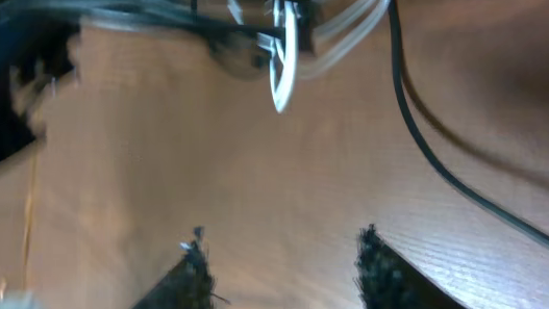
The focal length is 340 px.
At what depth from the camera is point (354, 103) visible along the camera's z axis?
0.719 ft

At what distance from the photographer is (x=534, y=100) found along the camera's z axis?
155 mm

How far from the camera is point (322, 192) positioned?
233mm

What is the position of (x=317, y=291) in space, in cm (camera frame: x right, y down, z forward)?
(2.9, 9.4, 23.3)

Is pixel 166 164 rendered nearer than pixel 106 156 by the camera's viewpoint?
Yes

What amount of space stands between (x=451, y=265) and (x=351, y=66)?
132 millimetres

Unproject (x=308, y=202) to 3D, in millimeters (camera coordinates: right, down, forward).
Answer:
(24, 34, 241)

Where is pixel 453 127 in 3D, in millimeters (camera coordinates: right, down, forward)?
(95, -14, 178)

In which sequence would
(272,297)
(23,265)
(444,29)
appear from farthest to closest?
(23,265) → (272,297) → (444,29)

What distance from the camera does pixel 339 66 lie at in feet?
0.749

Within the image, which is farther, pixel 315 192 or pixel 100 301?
pixel 100 301

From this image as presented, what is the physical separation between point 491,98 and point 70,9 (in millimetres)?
190

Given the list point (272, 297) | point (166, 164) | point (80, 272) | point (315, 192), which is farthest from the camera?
point (80, 272)

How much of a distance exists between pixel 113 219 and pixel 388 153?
0.403 meters

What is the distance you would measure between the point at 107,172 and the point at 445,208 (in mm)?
453

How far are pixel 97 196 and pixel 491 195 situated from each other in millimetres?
512

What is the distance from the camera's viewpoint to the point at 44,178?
713mm

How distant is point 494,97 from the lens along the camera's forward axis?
166 mm

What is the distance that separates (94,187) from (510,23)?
0.543 m

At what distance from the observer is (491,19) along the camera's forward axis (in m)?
0.168

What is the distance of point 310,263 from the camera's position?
0.237m

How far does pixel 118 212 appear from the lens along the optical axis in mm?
456

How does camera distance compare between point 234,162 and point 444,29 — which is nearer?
point 444,29
